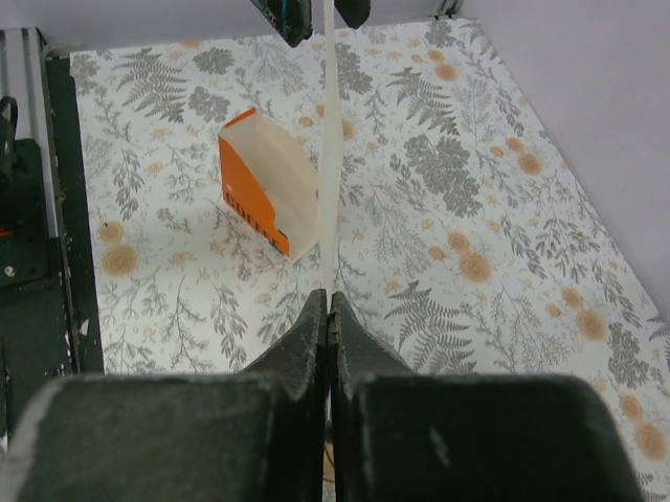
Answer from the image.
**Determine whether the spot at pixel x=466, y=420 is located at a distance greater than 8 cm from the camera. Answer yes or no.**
no

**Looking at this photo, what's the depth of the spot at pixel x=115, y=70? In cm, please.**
The camera is 60.1 cm from the spot at pixel x=115, y=70.

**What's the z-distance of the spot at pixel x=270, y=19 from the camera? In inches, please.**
Depth: 7.3 in.

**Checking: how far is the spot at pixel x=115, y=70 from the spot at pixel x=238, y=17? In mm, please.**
roughly 225 mm

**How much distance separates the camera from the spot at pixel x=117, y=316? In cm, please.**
The spot at pixel x=117, y=316 sits about 46.0 cm away.

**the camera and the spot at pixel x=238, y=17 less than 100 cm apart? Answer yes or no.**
yes

